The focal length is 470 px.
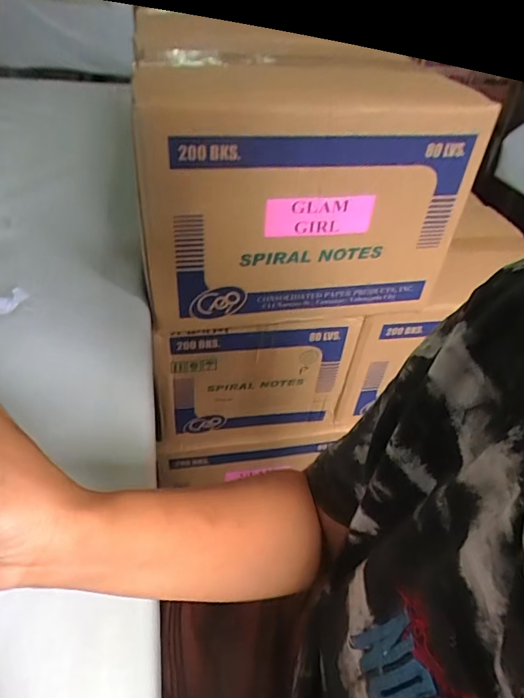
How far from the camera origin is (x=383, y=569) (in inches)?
10.18

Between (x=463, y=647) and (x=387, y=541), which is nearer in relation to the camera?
(x=463, y=647)

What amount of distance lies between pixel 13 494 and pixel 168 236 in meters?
0.412

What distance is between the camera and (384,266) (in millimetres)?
644

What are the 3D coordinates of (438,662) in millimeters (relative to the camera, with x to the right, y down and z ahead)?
(81, 145, 215)

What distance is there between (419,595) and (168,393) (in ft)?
1.941

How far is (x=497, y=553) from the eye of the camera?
196 mm

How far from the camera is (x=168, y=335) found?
66.3 cm

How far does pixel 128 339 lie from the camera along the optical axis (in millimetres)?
576

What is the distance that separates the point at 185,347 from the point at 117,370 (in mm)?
152

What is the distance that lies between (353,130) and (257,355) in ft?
1.173

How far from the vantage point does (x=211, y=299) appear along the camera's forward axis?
0.622 meters

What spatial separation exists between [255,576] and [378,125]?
1.533ft

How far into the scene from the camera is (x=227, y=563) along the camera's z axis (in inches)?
10.39

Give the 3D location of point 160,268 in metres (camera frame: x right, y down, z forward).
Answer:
(-0.126, -0.101, 0.577)

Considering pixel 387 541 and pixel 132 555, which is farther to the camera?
pixel 387 541

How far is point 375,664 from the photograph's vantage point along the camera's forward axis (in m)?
0.253

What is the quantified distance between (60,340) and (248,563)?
1.297 ft

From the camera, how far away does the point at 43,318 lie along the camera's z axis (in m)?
0.562

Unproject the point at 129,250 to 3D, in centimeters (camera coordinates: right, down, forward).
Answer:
(-20.0, -14.9, 69.9)

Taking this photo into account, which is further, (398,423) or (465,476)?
(398,423)

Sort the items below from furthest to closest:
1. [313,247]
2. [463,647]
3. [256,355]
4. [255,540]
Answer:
[256,355], [313,247], [255,540], [463,647]

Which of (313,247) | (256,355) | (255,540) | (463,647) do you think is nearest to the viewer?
(463,647)
